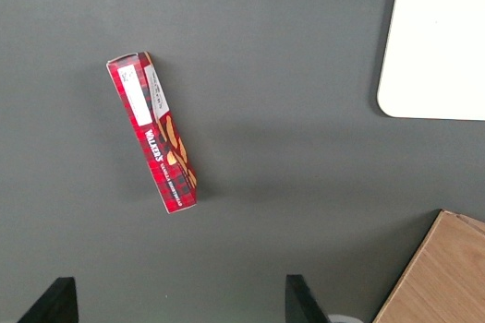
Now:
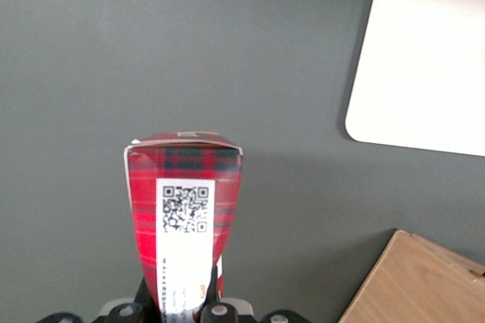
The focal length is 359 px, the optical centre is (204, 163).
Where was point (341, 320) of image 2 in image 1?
[383, 309]
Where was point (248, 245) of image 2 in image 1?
[277, 235]
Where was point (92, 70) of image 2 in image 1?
[100, 64]
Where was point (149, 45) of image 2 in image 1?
[156, 32]
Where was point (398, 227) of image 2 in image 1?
[443, 208]
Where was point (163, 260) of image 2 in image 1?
moved
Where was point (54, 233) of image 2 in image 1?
[78, 232]
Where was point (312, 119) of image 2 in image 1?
[339, 97]
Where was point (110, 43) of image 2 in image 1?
[115, 34]
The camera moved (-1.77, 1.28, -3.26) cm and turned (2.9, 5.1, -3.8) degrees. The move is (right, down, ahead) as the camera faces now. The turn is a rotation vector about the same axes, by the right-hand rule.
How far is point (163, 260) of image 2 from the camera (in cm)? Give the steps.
In image 1: it moved, so can't triangulate
Depth by eye ≈ 11.7 cm
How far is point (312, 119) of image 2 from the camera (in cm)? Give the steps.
In image 1: (339, 97)
Lens distortion: small
Without the rotation = (339, 97) rotated by (-2.9, -5.1, 3.8) degrees = (306, 125)
Parallax in x = 306 - 312 = -6 px, too small to triangulate
Depth by eye ≈ 59.0 cm
